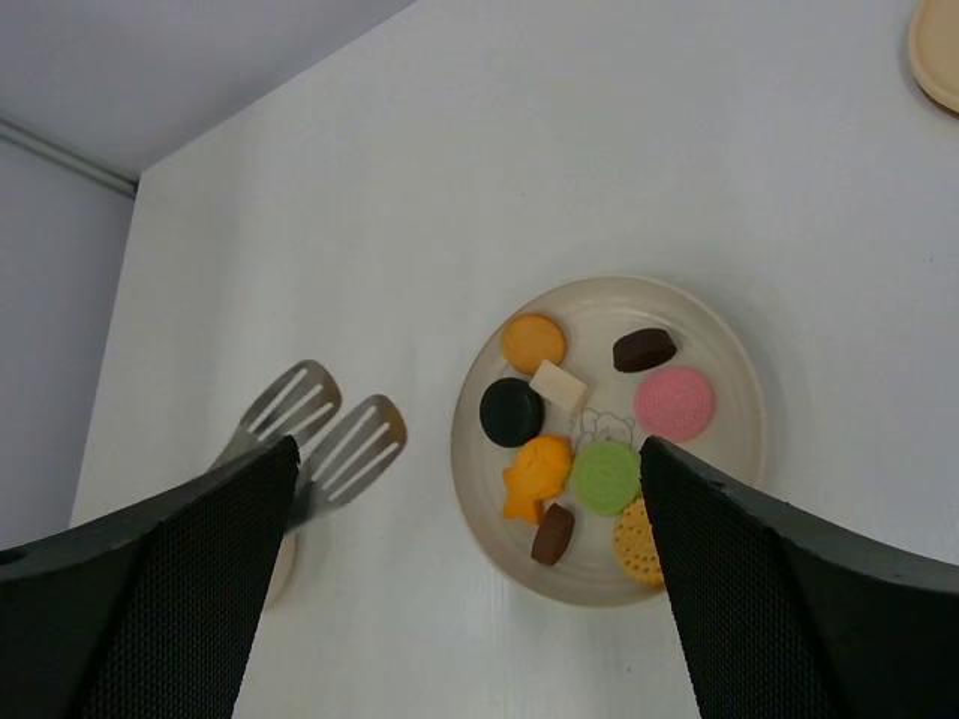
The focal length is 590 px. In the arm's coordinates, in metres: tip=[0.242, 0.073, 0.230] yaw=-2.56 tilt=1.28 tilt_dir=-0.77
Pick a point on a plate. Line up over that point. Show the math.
Plate: at (607, 315)
Spot straight below the gripper: (696, 512)
Offset right in the picture: about -0.039 m
Offset up in the picture: about 0.123 m
Picture right, in the arm's axes = (cos(yaw), sin(yaw)) = (cos(-2.56), sin(-2.56)) = (-0.836, -0.549)
Picture up, in the arm's axes = (-sin(yaw), cos(yaw)) = (0.549, -0.836)
Move = offset right * picture right + offset up * picture up = -0.039 * (-0.836, -0.549) + 0.123 * (0.549, -0.836) = (0.100, -0.081) m
Target = tip + move = (0.242, 0.073) + (0.100, -0.081) = (0.342, -0.008) m
Length of the move = sqrt(0.100^2 + (-0.081)^2) = 0.129 m
Lined up before the move (within 0.02 m)? 0.129 >= 0.02, so no
